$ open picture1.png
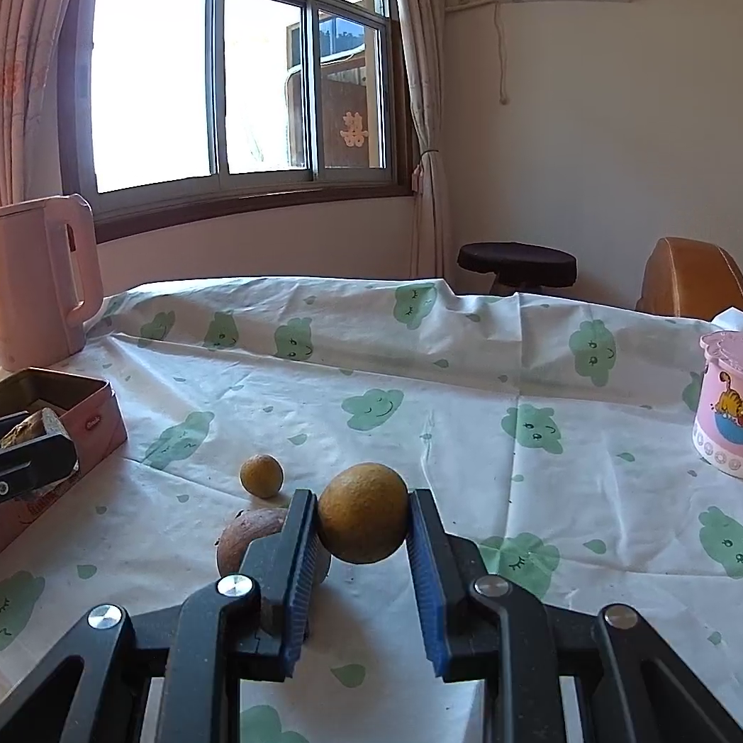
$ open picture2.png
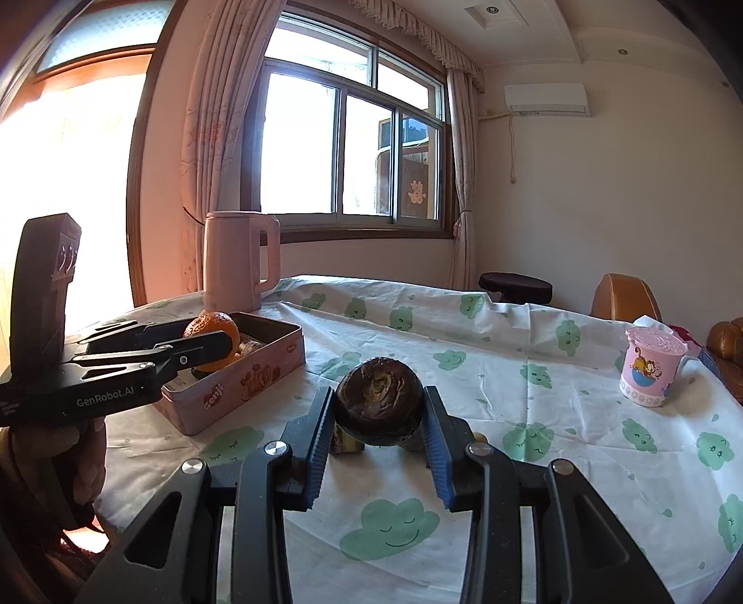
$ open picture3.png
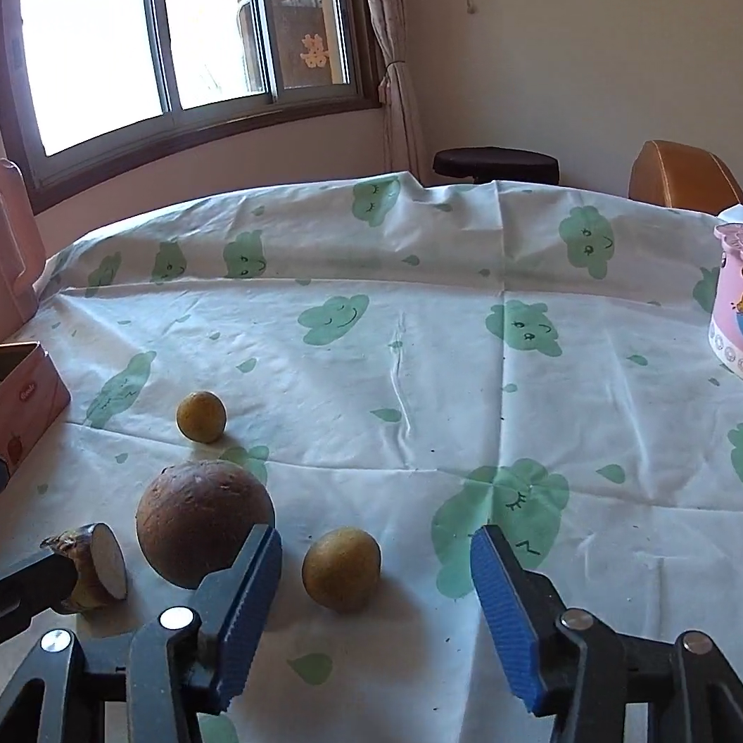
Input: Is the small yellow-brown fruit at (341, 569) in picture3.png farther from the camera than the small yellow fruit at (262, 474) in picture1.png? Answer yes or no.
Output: No
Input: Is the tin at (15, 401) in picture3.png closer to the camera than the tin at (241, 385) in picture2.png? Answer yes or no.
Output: Yes
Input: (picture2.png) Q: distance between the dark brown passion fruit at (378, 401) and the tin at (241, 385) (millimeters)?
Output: 220mm
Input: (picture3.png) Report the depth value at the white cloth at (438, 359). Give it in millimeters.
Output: 234mm
